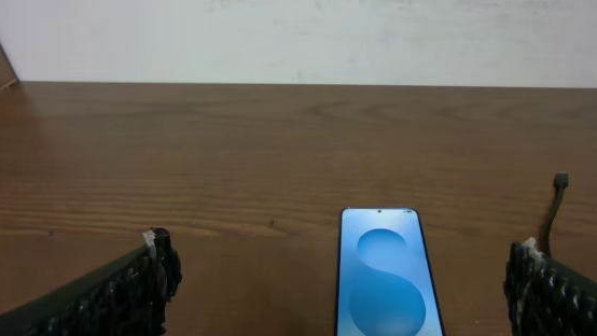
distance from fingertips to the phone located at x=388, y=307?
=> around 0.18 m
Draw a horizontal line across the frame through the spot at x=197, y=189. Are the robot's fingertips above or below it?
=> below
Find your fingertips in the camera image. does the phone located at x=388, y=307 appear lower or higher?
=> lower
